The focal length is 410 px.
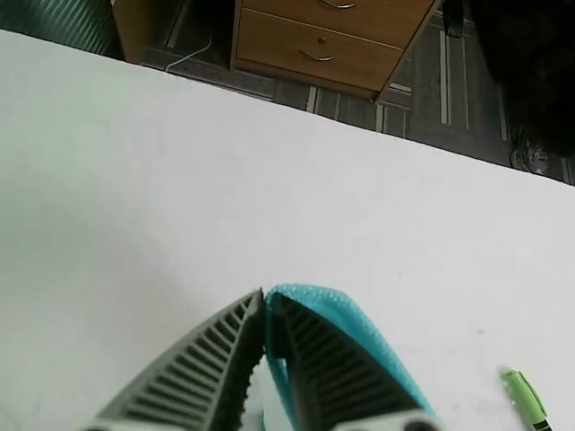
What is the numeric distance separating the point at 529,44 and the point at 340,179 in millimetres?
1443

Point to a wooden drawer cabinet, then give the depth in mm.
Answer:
(332, 39), 1157 mm

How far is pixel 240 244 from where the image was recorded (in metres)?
0.275

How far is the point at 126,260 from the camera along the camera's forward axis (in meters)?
0.257

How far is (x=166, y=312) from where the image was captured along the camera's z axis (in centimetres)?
25.9

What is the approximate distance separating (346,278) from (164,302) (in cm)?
12.5

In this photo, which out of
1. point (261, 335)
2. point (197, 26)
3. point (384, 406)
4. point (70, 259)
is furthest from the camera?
point (197, 26)

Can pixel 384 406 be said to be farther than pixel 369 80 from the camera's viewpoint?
No

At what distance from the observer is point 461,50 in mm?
1454

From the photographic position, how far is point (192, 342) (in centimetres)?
9.7

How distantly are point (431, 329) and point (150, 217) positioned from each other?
0.710 ft

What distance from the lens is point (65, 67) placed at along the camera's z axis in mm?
261

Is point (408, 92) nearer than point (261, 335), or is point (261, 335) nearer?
point (261, 335)

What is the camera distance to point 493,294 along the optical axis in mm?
320

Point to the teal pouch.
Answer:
[336,313]

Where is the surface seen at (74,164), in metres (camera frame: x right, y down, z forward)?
(-0.127, -0.028, 0.256)

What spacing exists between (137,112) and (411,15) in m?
0.990

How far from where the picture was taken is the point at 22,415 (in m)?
0.233

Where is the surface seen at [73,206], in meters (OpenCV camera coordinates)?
(-0.126, -0.002, 0.253)
